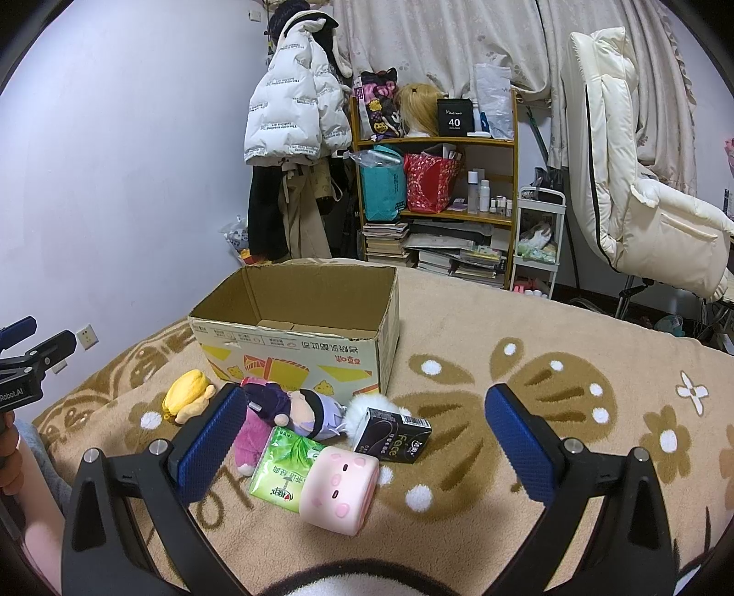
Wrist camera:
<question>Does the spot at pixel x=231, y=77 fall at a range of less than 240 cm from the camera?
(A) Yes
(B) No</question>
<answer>A</answer>
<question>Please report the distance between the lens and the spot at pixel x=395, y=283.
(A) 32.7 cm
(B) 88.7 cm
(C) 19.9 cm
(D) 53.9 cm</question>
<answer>A</answer>
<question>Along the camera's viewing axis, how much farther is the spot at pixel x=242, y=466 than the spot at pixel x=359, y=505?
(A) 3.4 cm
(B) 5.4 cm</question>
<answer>B</answer>
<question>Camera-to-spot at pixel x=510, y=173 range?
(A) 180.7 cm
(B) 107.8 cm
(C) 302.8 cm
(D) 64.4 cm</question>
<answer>B</answer>
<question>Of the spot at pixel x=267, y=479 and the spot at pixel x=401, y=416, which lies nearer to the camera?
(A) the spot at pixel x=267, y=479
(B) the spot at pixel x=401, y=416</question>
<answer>A</answer>
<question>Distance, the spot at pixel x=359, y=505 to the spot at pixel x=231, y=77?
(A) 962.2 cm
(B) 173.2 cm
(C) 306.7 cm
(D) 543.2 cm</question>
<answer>B</answer>
